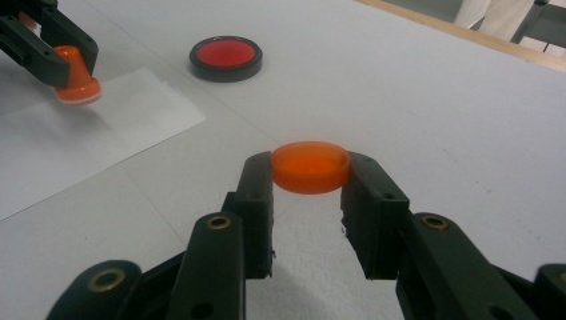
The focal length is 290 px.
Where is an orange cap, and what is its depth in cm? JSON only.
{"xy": [82, 92], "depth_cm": 18.5}
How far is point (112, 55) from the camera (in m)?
0.287
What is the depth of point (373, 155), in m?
0.207
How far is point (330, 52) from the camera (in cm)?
31.0
